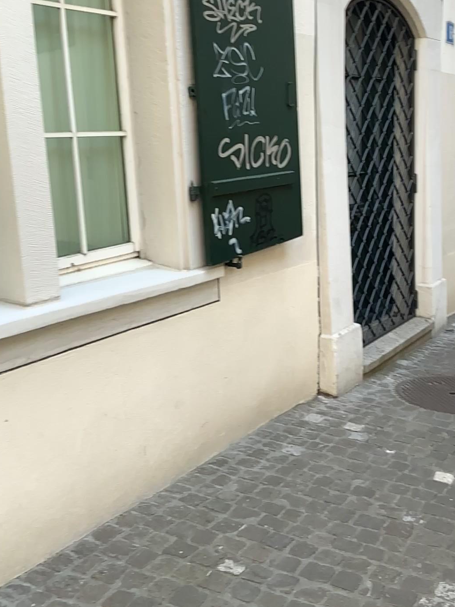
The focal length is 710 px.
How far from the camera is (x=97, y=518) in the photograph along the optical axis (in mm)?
2802

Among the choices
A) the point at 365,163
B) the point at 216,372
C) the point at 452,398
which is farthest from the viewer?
the point at 365,163

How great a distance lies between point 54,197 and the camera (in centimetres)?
293

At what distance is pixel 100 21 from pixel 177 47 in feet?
1.30

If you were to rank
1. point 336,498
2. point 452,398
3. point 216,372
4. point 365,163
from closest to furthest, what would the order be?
point 336,498 < point 216,372 < point 452,398 < point 365,163

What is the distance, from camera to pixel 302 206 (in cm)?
388

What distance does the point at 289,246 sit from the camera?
3860 mm

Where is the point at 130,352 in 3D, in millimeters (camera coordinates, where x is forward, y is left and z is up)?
(2905, 390, -196)

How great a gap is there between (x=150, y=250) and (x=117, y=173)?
14.6 inches

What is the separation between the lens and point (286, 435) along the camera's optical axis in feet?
11.9

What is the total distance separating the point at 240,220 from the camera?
328 cm

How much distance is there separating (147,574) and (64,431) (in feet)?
1.90

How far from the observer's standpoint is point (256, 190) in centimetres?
337

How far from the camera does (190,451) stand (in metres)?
3.28

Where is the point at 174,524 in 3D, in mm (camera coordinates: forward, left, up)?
(2779, 203, -843)

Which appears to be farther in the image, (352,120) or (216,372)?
(352,120)

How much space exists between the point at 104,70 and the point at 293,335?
1.74 meters

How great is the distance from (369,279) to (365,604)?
8.91ft

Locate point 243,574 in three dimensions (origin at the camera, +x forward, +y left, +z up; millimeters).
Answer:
(2459, -56, -914)

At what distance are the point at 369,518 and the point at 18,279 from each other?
63.5 inches

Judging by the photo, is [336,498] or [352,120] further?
[352,120]

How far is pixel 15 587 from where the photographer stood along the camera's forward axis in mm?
2444
